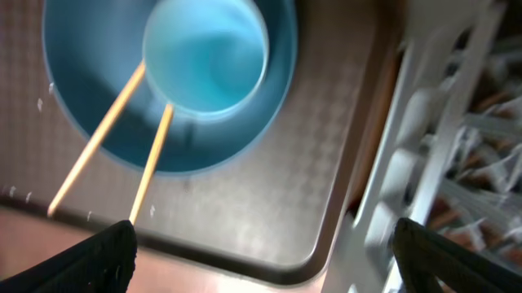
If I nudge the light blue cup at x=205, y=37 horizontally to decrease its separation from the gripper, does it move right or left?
Right.

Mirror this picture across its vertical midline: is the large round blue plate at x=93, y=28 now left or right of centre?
Right.

